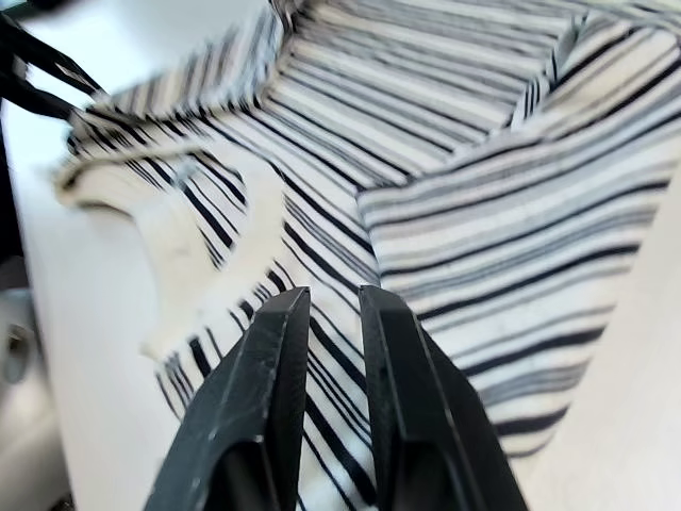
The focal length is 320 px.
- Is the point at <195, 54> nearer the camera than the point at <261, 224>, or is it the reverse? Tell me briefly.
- The point at <261, 224>.
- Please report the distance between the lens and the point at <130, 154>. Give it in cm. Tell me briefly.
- 23.6 cm from the camera.
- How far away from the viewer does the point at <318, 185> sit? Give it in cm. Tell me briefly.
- Estimated at 17.7 cm.
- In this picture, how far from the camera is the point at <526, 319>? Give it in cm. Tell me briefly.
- I'd estimate 11.9 cm.
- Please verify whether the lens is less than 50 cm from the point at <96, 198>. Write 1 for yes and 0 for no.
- 1
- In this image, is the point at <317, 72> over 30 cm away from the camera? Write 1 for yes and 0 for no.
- 0
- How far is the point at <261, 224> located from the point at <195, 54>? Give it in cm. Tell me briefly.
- ~19.0 cm
